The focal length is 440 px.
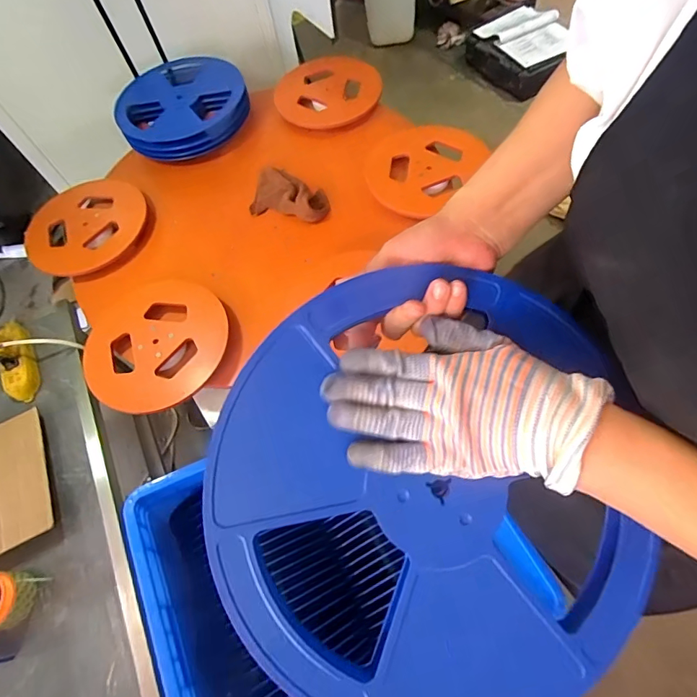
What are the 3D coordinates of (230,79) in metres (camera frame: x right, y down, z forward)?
(-0.292, -0.664, 1.076)

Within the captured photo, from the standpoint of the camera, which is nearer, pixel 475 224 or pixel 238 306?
pixel 475 224

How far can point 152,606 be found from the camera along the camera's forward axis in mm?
664

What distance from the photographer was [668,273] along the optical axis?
0.218 metres

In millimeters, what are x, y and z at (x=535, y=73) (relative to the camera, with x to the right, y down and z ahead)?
(748, -1097, 1739)

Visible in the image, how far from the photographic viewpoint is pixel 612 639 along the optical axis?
306 millimetres

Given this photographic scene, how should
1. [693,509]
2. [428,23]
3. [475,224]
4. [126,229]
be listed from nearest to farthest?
[693,509], [475,224], [126,229], [428,23]

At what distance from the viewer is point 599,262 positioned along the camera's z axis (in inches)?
10.69

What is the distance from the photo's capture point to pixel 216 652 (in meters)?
0.736

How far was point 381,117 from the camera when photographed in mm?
1075

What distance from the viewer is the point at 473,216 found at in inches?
13.18

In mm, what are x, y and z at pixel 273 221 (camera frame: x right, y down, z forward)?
(-169, -288, 983)

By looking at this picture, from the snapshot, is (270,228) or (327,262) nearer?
(327,262)

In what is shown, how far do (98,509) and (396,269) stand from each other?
29.51 inches

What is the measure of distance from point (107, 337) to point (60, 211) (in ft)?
1.280

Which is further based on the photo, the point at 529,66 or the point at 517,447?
the point at 529,66

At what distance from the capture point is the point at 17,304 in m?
1.678

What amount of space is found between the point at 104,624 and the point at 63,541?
6.69 inches

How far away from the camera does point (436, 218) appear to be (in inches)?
13.48

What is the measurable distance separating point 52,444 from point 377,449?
80.9 centimetres

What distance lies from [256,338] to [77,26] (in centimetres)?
106.4

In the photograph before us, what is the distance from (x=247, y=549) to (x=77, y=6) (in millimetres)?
1476

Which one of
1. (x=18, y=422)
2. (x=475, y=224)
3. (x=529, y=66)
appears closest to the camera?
(x=475, y=224)
